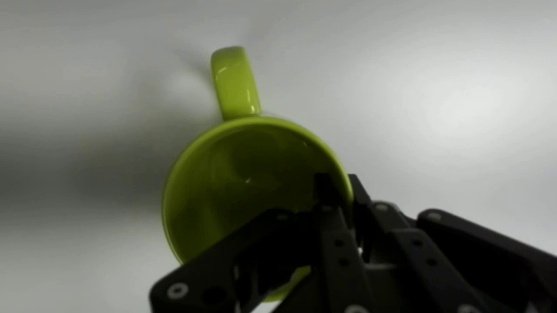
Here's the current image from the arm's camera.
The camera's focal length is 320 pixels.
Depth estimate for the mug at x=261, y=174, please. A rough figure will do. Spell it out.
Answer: Twenty-one centimetres.
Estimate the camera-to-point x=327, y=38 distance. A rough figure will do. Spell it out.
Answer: Twenty-two centimetres.
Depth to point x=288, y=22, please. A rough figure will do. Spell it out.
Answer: Twenty-two centimetres.
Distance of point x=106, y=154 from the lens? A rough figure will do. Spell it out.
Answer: Twenty-three centimetres.
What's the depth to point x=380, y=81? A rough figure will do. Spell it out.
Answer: Twenty-three centimetres.
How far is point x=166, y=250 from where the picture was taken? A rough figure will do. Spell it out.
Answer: Twenty-four centimetres.
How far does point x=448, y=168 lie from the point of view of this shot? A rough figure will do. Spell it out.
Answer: Twenty-four centimetres.
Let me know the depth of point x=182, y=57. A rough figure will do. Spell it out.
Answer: Twenty-two centimetres.
